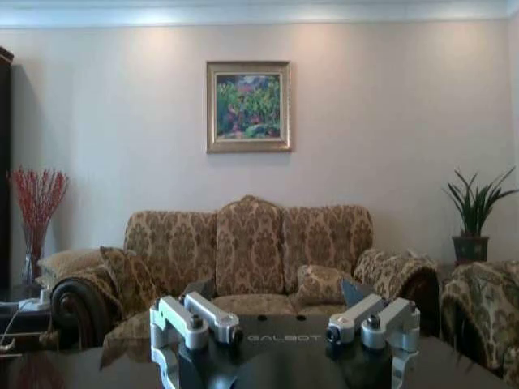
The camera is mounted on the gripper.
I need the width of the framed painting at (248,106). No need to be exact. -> Approximately 80 cm.
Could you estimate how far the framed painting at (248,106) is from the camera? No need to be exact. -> 251 cm or so.
